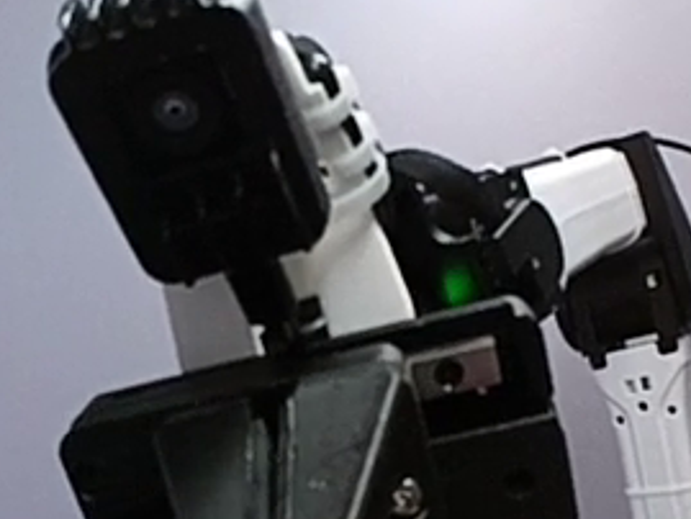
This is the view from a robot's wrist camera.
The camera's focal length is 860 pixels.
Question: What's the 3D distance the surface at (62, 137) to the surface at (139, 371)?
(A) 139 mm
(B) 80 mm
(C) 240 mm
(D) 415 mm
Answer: (C)

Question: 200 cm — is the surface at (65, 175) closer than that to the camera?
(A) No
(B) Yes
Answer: (B)

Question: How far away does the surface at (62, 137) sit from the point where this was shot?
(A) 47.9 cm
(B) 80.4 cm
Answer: (B)

